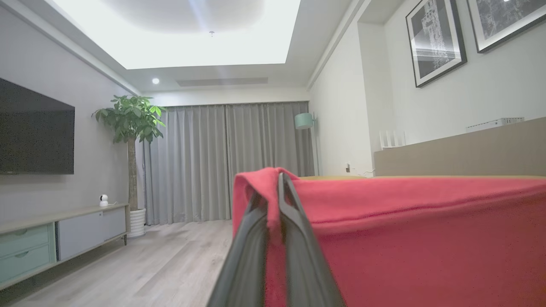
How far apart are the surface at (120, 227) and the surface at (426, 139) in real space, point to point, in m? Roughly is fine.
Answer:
3.1 metres
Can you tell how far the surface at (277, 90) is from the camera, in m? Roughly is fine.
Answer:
3.7 metres
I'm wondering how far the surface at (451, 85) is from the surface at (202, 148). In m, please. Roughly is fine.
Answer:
3.3 metres
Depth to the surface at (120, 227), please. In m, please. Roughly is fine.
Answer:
2.3 metres
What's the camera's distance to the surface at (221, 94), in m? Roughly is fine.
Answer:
3.6 metres
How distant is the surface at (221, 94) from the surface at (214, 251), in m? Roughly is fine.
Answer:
2.6 metres
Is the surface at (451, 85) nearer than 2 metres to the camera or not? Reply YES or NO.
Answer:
YES
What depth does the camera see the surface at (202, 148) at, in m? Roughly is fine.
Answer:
3.6 metres
